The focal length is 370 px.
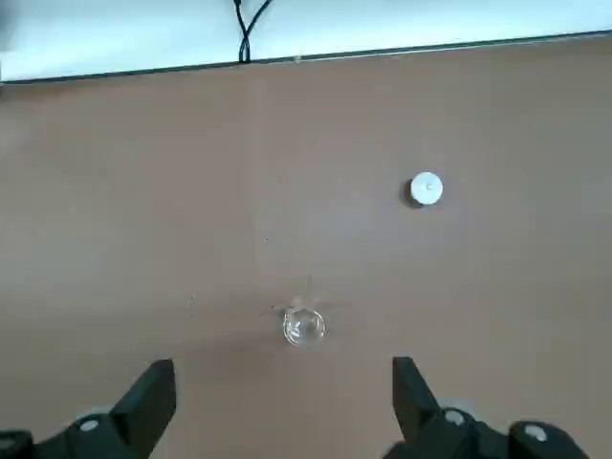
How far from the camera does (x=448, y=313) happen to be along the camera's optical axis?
24.01 inches

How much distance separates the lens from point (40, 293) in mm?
605

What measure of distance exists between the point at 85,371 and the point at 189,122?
17.50 inches

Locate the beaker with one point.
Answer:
(302, 327)

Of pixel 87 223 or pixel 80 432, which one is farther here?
pixel 87 223

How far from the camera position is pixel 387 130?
62.9 cm

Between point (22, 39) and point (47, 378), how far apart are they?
0.576m

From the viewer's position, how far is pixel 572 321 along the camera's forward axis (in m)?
0.610

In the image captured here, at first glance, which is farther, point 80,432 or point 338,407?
point 338,407

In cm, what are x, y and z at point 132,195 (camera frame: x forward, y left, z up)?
(61.8, 29.3, 6.0)

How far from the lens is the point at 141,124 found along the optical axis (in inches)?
24.64

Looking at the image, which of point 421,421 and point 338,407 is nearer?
point 421,421

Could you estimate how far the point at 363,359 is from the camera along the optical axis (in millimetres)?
605

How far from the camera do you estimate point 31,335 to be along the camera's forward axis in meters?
0.600

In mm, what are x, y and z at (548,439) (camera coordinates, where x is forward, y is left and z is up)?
(86, -57, -49)

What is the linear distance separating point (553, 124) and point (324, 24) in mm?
431

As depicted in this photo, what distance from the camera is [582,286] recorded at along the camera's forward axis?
61.4 centimetres

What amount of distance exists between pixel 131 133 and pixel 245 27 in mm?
268
